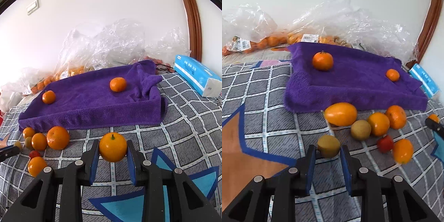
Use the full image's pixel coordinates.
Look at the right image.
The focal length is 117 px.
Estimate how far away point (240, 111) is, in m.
0.131
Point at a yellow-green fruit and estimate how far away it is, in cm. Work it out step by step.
Location: (329, 146)
Opposite edges: (320, 153), (337, 139)
Size in the image = √((337 − 320)² + (153 − 139)²) = 22 px
True size ≈ 2.3 cm
Depth = focal length × true size / size in the image = 117 × 2.3 / 22 = 12.2 cm
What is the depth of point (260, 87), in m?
0.168
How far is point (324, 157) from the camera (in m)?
0.118
